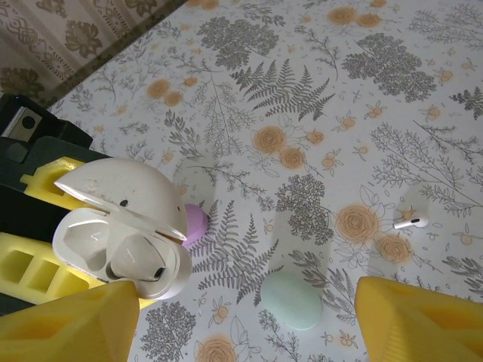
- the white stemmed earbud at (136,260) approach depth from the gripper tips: 7 mm
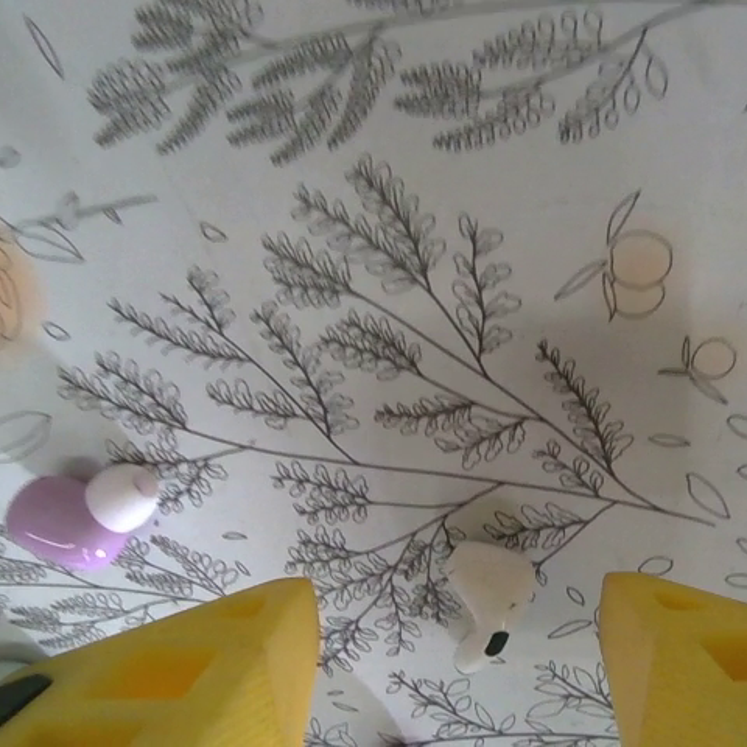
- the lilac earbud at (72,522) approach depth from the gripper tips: 19 mm
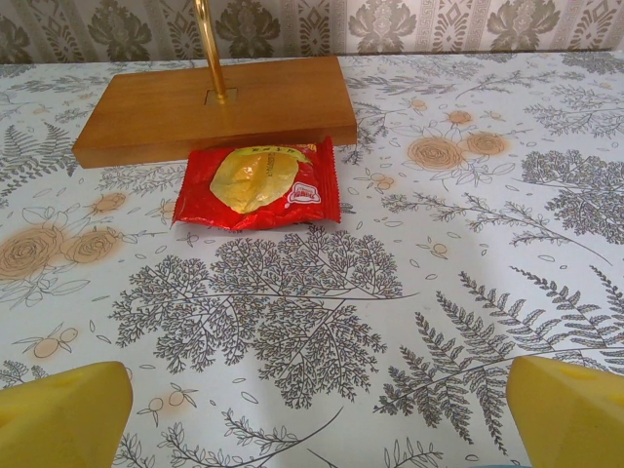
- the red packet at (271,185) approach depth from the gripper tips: 158 mm
